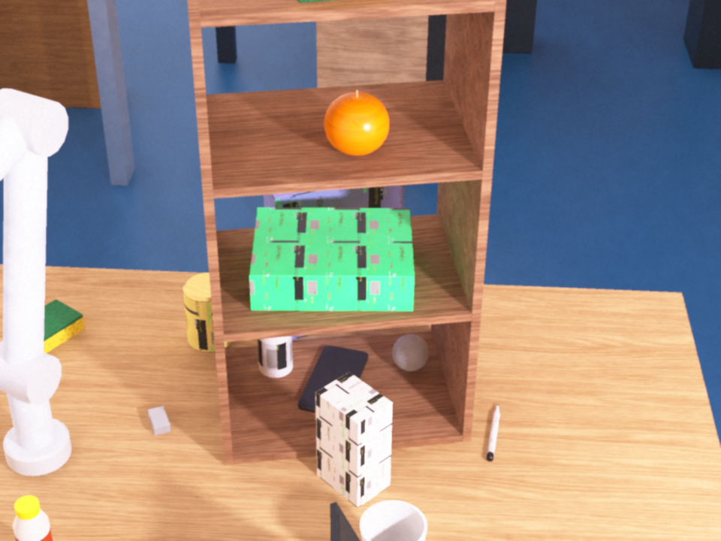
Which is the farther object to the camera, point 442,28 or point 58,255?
point 442,28

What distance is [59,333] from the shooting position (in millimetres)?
1987

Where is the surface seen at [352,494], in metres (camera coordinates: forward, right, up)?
(1.710, -0.011, -0.309)

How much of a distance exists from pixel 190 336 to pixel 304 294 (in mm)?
375

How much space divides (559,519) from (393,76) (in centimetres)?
207.6

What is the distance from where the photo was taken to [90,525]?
1.686 metres

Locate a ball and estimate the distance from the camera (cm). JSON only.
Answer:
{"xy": [410, 352], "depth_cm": 189.6}

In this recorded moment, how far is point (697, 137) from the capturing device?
158.10 inches

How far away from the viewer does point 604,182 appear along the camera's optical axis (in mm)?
3787

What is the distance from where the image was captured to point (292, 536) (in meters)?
1.673

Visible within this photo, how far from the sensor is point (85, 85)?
4.097 metres

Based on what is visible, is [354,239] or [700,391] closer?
[354,239]

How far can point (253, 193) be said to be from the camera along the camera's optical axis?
4.994ft

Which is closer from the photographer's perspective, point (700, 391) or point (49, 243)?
point (700, 391)

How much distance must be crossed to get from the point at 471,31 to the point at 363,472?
605 mm

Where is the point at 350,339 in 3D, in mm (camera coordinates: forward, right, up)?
(1996, -16, -111)

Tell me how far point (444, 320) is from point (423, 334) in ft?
1.067

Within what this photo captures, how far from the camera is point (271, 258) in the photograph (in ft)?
5.520
